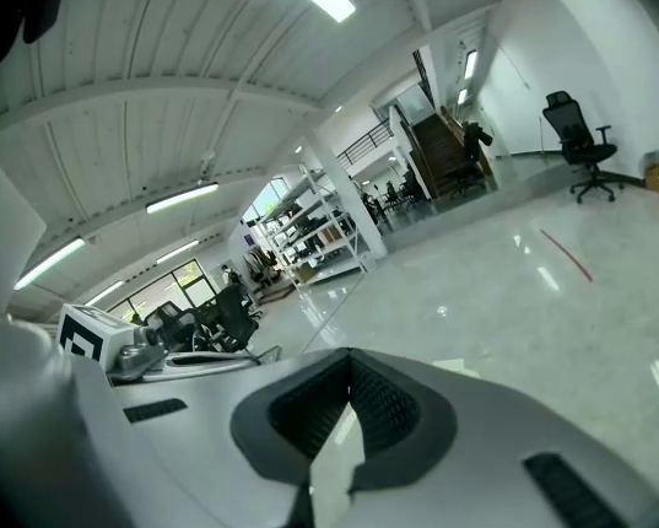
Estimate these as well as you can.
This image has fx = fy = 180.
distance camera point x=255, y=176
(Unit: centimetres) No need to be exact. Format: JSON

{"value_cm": 366}

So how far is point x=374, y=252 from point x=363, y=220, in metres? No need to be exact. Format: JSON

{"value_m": 0.61}

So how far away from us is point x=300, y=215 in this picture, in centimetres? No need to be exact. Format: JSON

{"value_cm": 325}

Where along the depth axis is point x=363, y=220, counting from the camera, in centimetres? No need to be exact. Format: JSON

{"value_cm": 314}

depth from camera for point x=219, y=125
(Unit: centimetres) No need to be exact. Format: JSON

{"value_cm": 194}

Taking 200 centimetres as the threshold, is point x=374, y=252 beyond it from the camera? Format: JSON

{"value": true}

